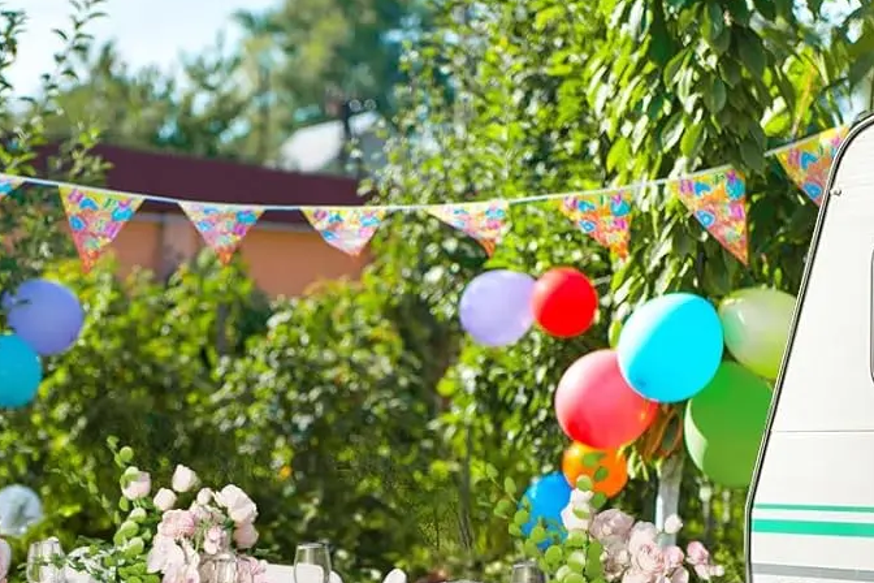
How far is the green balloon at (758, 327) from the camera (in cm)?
708.2
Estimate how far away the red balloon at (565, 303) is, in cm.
802.3
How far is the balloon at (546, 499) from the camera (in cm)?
860.2
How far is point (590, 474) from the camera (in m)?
7.924
